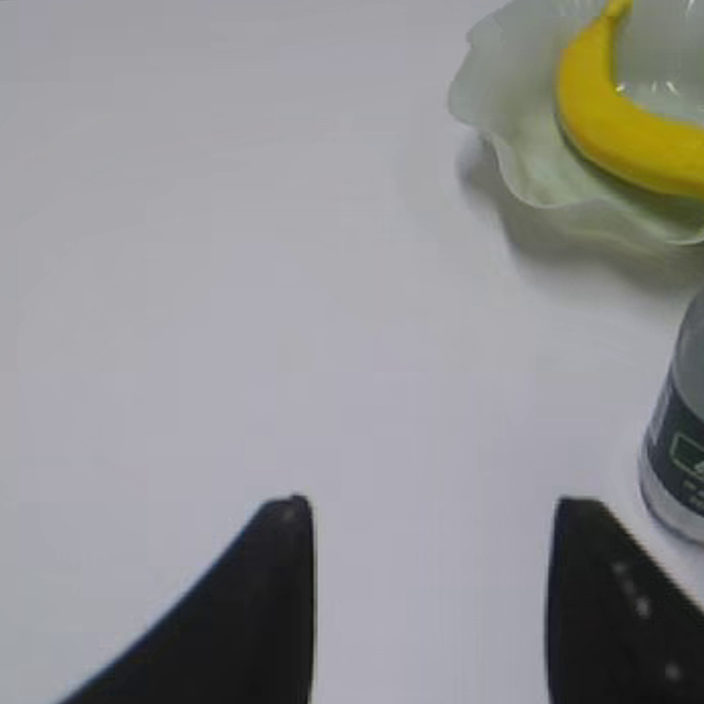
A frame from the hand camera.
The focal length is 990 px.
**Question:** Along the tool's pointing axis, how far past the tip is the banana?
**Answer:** 383mm

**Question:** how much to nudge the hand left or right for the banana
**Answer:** 121mm right

